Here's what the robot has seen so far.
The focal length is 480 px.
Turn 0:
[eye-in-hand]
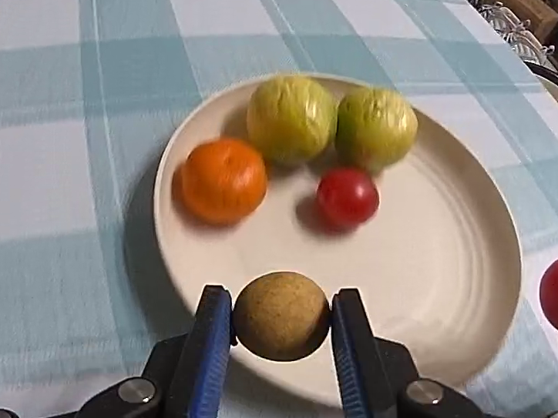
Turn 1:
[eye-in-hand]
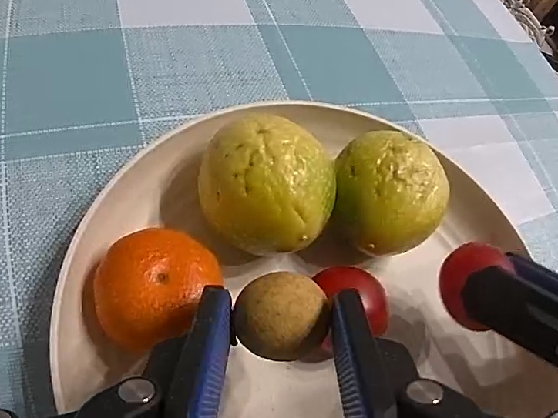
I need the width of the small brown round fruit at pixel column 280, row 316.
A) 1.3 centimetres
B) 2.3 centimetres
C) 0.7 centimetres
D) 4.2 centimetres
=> B)
